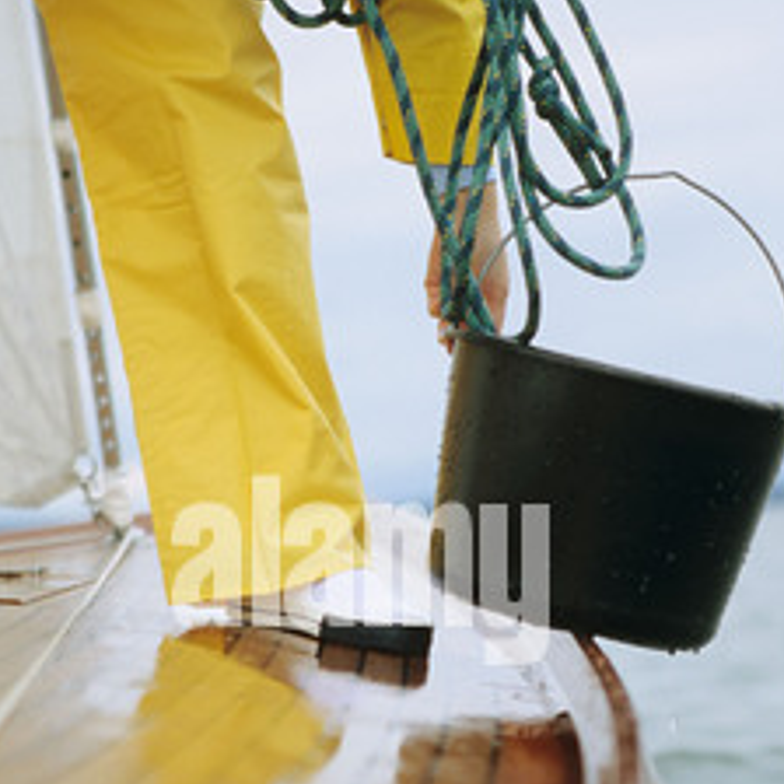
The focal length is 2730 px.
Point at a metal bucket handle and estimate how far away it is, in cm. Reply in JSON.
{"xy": [764, 250], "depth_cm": 225.6}
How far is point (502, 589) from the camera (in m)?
2.245
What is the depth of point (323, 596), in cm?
239.2
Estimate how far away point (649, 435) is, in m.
2.150
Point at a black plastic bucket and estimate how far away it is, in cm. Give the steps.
Pixel: (603, 491)
Edge pixels: (442, 453), (754, 526)
Size in pixels = sqrt((754 - 442)^2 + (526 - 453)^2) = 320 px
Physical size ≈ 25.7 cm
Distance from the camera = focal length * physical size / size in pixels = 2730 * 25.7 / 320 = 219.3 cm
